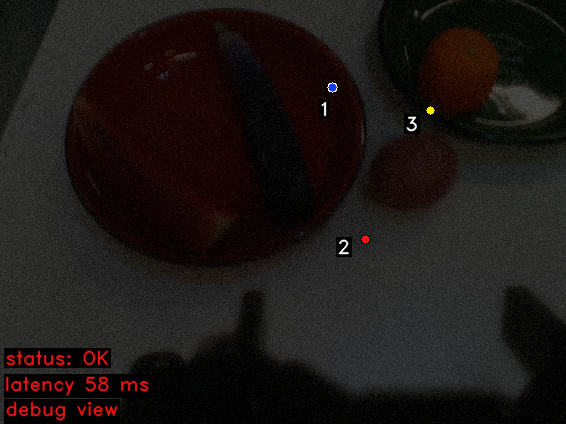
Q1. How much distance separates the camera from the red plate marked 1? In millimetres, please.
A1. 467 mm

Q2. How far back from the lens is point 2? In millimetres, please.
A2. 431 mm

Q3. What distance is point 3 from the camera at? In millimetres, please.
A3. 446 mm

